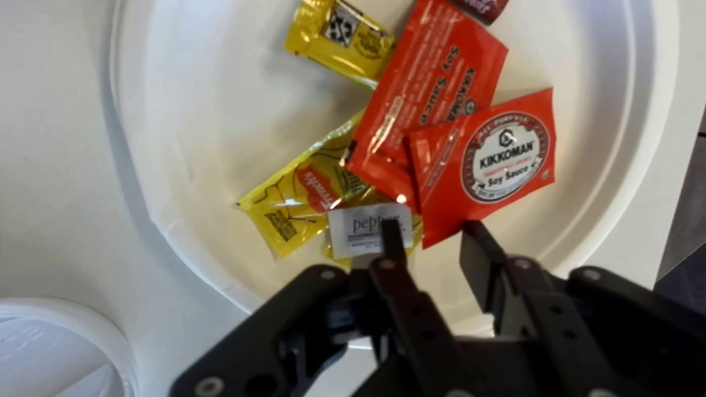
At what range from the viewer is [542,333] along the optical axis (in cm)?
8.9

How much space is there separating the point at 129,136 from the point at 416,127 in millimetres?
104

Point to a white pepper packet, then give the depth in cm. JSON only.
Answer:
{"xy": [353, 231], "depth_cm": 17.3}

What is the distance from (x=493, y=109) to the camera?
157 millimetres

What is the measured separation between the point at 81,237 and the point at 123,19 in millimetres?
96

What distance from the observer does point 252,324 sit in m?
0.097

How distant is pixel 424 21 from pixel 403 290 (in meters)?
0.102

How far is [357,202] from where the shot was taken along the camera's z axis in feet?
0.556

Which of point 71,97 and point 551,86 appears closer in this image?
point 71,97

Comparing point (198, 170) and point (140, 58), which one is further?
point (198, 170)

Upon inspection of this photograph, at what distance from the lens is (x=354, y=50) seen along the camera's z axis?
0.507 feet

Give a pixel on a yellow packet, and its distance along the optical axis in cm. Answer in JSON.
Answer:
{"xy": [306, 193], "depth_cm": 17.0}

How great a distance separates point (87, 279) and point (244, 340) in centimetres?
13.0

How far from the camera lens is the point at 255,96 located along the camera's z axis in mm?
162

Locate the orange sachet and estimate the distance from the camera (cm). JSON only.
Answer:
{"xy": [502, 160], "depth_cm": 16.5}

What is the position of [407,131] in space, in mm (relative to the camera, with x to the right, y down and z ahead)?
(19, -26, 151)

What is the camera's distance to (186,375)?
0.270ft

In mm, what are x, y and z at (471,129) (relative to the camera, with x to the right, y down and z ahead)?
(44, -27, 156)

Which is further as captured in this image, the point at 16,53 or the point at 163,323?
the point at 163,323

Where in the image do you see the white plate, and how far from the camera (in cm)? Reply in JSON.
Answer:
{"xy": [220, 98], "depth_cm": 16.0}

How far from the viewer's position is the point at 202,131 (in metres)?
0.160
